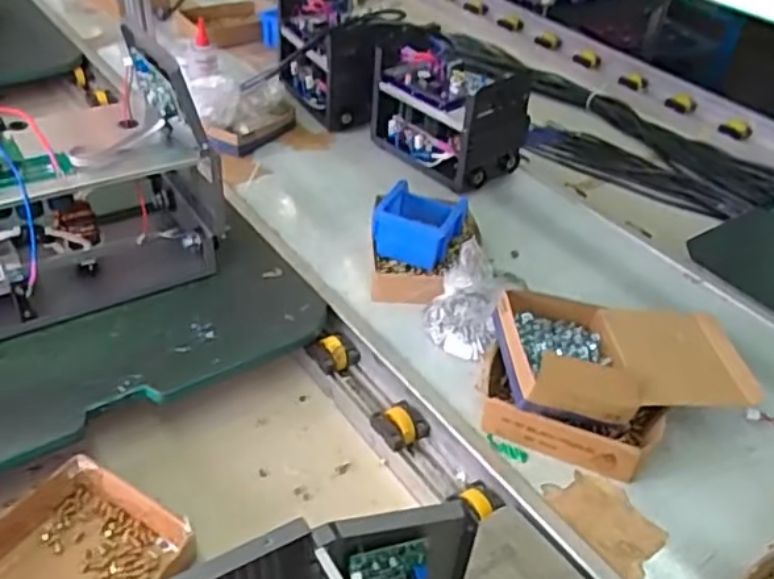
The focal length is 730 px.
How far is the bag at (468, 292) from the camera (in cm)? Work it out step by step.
Endpoints: (488, 258), (437, 346)
Real span ≈ 13.7 cm
Span in pixels = √((488 − 437)² + (346 − 258)²) = 102 px
Depth = focal length × real span ÷ span in pixels = 730 × 13.7 ÷ 102 = 98.0 cm
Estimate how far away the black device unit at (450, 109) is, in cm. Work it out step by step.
Endpoints: (439, 34), (440, 183)
Real span ≈ 26.5 cm
Span in pixels = √((440 − 439)² + (183 − 34)²) = 149 px
Depth = focal length × real span ÷ span in pixels = 730 × 26.5 ÷ 149 = 129.8 cm
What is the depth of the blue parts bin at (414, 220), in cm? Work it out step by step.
Endpoints: (374, 207), (460, 233)
Real span ≈ 13.0 cm
Span in pixels = √((460 − 374)² + (233 − 207)²) = 90 px
Depth = focal length × real span ÷ span in pixels = 730 × 13.0 ÷ 90 = 105.4 cm
